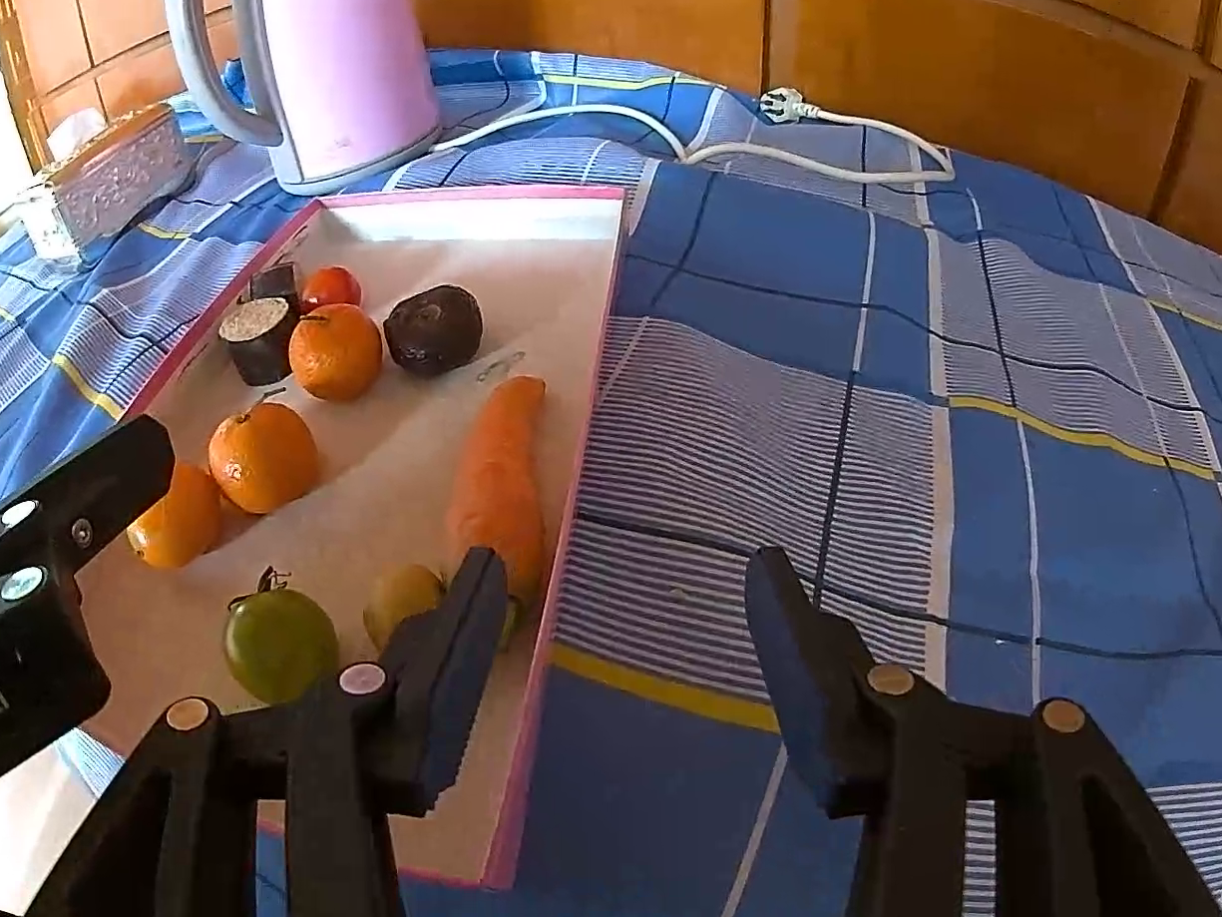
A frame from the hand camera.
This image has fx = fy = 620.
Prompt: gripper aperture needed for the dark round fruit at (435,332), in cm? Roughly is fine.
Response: 4 cm

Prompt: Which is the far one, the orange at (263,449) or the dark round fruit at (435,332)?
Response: The dark round fruit

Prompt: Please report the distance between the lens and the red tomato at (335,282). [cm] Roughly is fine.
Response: 26 cm

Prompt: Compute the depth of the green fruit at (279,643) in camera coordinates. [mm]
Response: 131 mm

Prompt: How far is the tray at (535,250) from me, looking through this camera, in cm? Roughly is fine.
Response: 31 cm

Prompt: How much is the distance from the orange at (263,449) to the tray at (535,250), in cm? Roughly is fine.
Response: 18 cm

